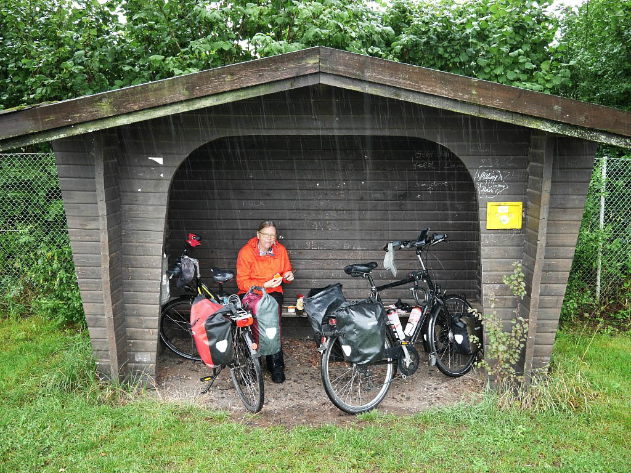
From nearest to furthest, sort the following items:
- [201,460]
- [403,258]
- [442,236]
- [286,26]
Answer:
[201,460] < [442,236] < [403,258] < [286,26]

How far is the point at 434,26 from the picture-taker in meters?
7.60

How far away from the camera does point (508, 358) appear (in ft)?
15.5

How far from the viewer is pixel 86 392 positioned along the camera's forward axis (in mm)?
4684

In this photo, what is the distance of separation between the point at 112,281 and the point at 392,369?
2.66 m

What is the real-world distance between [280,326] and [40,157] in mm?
4361

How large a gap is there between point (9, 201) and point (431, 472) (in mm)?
6265

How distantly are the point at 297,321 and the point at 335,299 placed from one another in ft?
6.19

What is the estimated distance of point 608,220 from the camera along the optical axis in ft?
22.3

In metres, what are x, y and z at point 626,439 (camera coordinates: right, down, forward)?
(2.49, 1.62, 4.11)

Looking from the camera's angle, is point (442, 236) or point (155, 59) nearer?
point (442, 236)

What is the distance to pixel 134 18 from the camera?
725cm

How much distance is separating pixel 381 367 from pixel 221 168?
2961 mm

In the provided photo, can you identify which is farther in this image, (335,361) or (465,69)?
(465,69)

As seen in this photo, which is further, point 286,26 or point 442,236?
point 286,26

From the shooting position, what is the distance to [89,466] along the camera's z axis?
12.3ft

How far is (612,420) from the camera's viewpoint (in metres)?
4.36

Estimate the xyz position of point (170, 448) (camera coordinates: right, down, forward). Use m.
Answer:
(-1.12, 1.64, 3.98)

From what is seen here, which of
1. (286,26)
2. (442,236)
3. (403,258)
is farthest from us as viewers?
(286,26)

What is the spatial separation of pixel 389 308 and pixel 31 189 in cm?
511

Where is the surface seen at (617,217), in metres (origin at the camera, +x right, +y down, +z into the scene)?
(3.92, -0.25, 6.68)

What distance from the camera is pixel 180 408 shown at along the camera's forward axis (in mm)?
4551

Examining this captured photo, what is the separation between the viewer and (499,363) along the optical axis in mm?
4664
